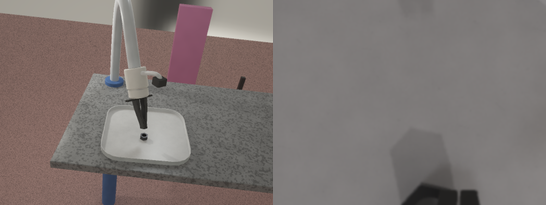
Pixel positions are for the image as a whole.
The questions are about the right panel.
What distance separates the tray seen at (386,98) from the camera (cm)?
About 23.3 cm
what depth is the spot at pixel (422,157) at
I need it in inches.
About 9.0 in
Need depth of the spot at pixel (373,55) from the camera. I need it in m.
About 0.235 m
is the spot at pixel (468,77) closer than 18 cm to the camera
No
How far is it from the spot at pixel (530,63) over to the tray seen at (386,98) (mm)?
About 74 mm
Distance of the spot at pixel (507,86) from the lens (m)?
About 0.230 m
